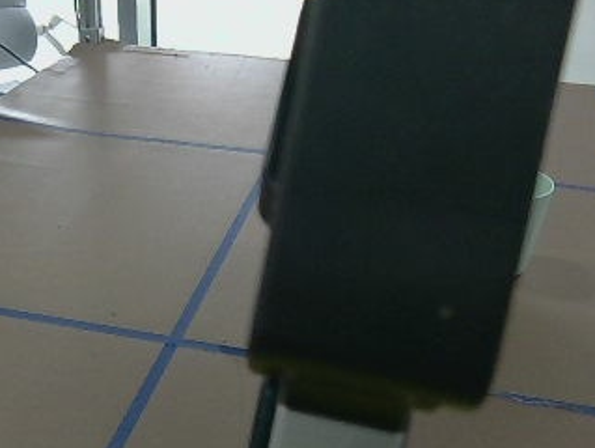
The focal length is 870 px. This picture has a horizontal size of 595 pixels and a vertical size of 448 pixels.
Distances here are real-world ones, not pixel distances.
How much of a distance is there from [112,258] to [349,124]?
0.673m

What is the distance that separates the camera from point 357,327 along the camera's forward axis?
123mm

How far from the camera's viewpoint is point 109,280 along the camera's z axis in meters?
0.734

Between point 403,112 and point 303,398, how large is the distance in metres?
0.046

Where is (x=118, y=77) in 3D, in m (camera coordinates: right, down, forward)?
(-0.260, -0.213, 1.245)

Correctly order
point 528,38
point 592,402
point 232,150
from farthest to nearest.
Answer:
point 232,150, point 592,402, point 528,38

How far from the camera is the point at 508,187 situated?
12.1 centimetres

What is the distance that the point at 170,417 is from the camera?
57.9cm

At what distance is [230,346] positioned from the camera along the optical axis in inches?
26.07

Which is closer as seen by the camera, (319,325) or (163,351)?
(319,325)

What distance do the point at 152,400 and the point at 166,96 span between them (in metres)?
0.669

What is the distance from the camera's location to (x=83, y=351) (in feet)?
2.098

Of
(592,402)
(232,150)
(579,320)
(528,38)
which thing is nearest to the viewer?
(528,38)

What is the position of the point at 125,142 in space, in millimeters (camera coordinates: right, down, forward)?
(-205, -97, 1024)

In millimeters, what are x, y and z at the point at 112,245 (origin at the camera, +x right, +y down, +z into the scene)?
(-172, 20, 793)

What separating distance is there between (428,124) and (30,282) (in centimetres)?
65.3

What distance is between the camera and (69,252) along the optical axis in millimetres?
774

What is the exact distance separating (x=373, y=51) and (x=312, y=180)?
0.020 meters

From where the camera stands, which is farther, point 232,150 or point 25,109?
point 25,109

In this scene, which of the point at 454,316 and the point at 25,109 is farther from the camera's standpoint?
the point at 25,109

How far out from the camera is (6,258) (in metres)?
0.759

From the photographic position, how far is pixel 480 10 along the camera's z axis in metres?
0.119

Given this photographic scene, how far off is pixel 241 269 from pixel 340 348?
0.646 m
